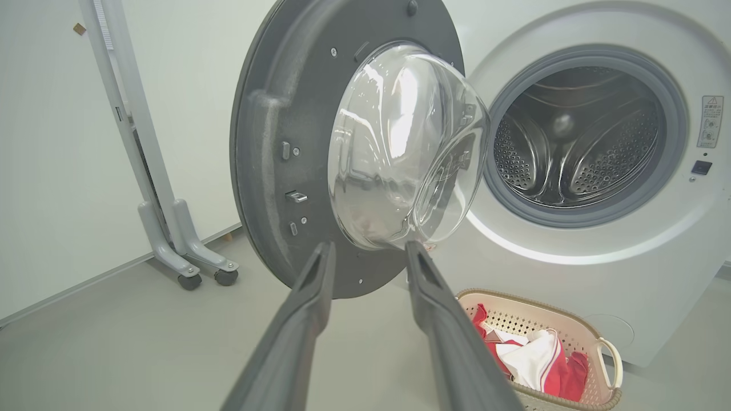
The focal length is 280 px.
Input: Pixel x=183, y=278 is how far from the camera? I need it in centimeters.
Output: 69.8
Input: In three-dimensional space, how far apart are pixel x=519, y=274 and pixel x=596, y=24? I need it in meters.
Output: 0.471
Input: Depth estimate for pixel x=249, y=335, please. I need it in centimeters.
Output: 60.0
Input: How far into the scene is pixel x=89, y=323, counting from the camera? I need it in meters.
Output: 0.556
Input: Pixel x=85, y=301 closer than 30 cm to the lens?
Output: no
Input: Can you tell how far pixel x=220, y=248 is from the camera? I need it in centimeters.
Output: 85.0
